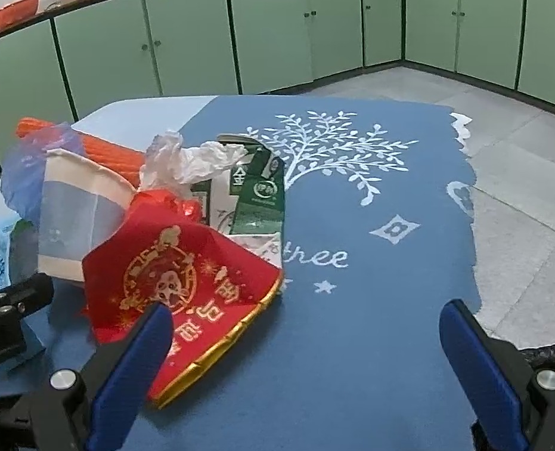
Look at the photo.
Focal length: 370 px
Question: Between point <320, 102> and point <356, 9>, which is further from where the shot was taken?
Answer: point <356, 9>

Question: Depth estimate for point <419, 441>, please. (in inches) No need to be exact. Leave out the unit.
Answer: 5

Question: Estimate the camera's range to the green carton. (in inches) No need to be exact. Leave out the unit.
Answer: 10

